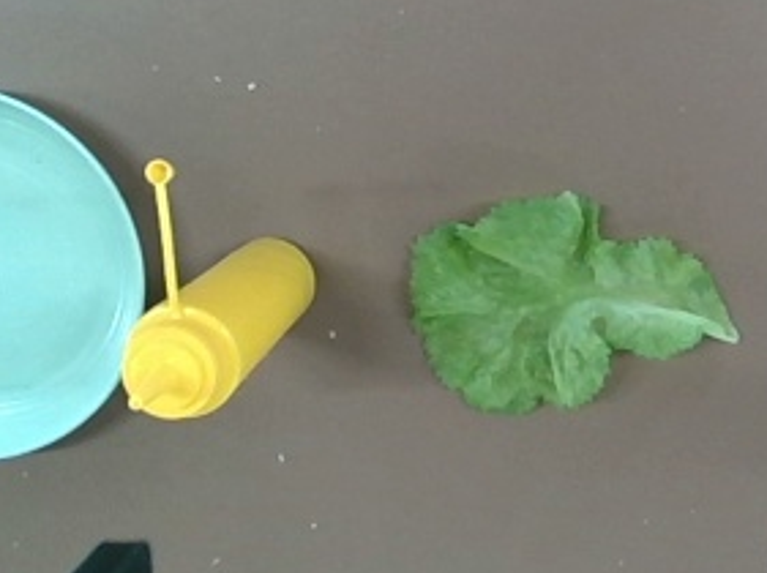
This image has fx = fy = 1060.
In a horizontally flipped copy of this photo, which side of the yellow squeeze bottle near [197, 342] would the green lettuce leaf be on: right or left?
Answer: Left
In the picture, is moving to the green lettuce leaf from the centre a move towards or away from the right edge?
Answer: Towards
